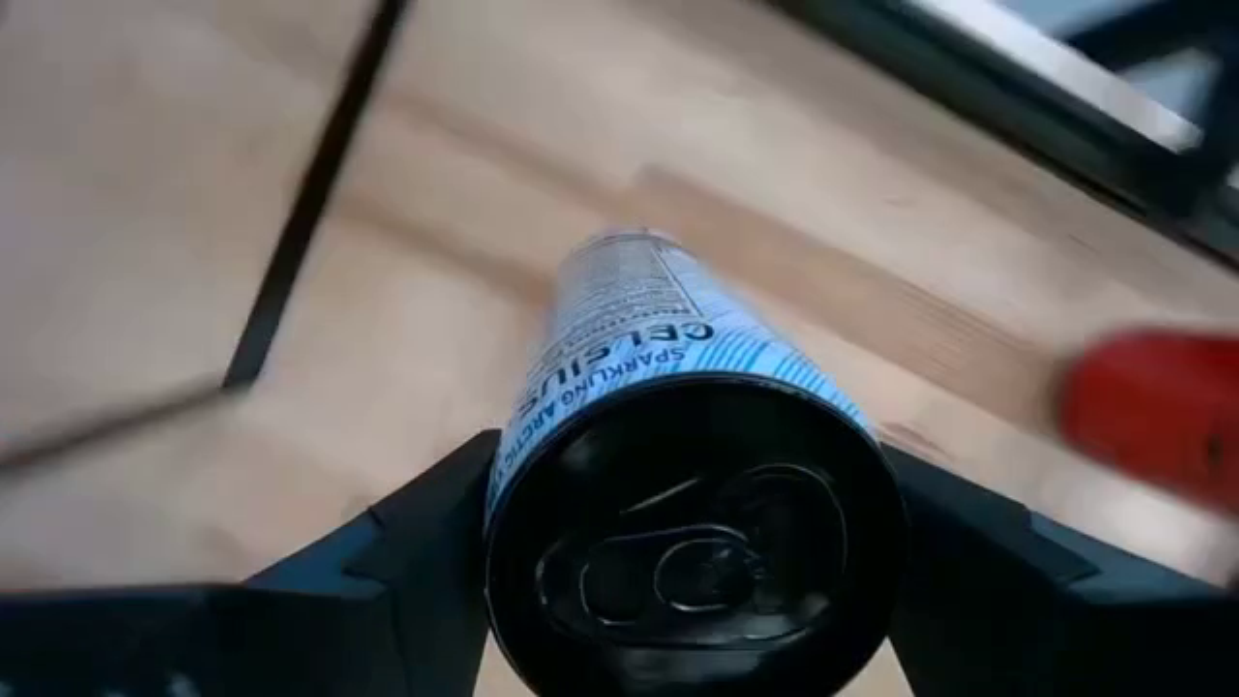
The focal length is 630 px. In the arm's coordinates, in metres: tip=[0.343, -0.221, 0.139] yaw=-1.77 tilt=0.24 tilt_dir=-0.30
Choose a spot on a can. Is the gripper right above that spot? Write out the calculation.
Can: pixel (699, 529)
Where the gripper would land: (692, 454)
Gap right in the picture ≈ -0.003 m
Gap up in the picture ≈ -0.001 m
Picture right, in the arm's axes = (cos(yaw), sin(yaw)) = (cos(-1.77), sin(-1.77)) = (-0.198, -0.980)
Picture up, in the arm's axes = (-sin(yaw), cos(yaw)) = (0.980, -0.198)
Move = gap right * picture right + gap up * picture up = -0.003 * (-0.198, -0.980) + (-0.001) * (0.980, -0.198) = (0.000, 0.003) m
Target = tip + move = (0.343, -0.221) + (0.000, 0.003) = (0.343, -0.218) m
Length of the move = sqrt(0.000^2 + 0.003^2) = 0.003 m
Lined up (within 0.02 m)? 0.003 < 0.02, so yes
